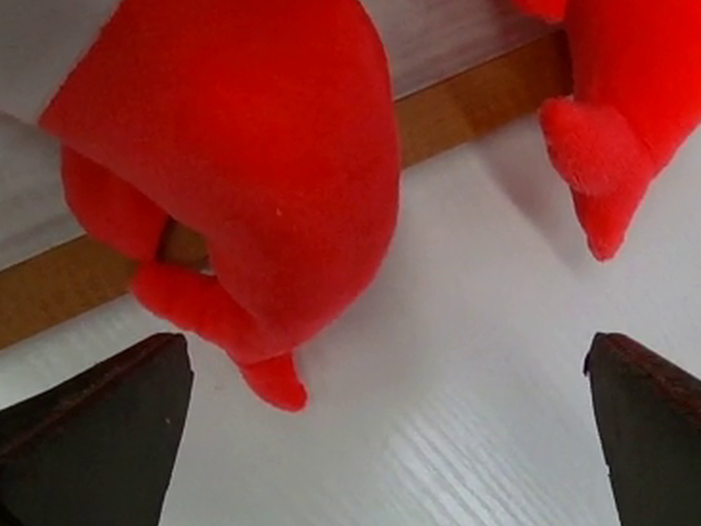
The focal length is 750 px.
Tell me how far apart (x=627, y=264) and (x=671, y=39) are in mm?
93

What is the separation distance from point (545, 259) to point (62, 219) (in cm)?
15.6

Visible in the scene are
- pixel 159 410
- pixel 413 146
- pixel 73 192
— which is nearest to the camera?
pixel 159 410

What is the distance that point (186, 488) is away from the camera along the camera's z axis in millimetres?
241

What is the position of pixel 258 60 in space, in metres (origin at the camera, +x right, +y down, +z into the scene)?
(-0.018, -0.040, 0.151)

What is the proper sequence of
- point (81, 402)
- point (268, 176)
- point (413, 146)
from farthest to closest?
point (413, 146)
point (268, 176)
point (81, 402)

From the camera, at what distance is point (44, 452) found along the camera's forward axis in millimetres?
98

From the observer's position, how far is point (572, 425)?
10.01 inches

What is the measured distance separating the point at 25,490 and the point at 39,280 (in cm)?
13.4

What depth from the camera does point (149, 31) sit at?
145 millimetres

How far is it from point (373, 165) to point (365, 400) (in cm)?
10.4

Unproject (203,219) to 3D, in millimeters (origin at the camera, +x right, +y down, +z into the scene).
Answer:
(-32, -10, 170)

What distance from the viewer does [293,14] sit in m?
0.15

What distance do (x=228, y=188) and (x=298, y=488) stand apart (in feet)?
0.40

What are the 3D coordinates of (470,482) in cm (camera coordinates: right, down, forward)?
(4.1, 7.5, 25.0)

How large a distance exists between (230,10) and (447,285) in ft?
0.43

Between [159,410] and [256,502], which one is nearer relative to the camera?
[159,410]

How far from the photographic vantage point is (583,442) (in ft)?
0.83

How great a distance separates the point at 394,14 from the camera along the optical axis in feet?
0.81

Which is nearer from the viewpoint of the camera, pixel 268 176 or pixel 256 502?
pixel 268 176

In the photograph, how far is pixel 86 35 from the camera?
0.14m

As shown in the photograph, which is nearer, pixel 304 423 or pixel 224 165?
pixel 224 165

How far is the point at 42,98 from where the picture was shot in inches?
6.09
